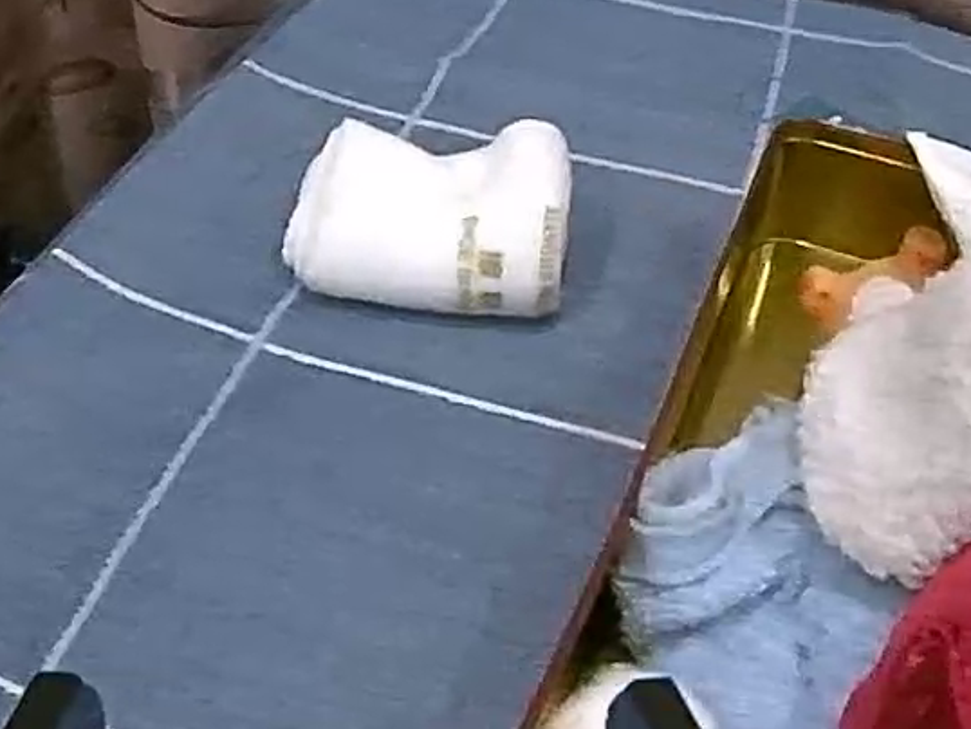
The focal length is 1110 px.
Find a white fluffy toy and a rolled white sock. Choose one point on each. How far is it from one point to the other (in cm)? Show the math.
White fluffy toy: at (950, 435), depth ~ 18.8 cm
Rolled white sock: at (435, 237), depth ~ 31.6 cm
Offset across the image ~ 10.3 cm
Depth offset = 31.6 - 18.8 = 12.8 cm
Total distance = sqrt(offset across the image**2 + depth offset**2) = sqrt(10.3**2 + 12.8**2) = 16.4 cm
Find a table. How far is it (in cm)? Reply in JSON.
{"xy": [192, 525], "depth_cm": 27.9}
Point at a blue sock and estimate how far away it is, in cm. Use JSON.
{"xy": [733, 580], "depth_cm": 21.1}
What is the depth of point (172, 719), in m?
0.242
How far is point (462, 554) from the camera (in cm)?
26.9
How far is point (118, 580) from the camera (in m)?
0.268
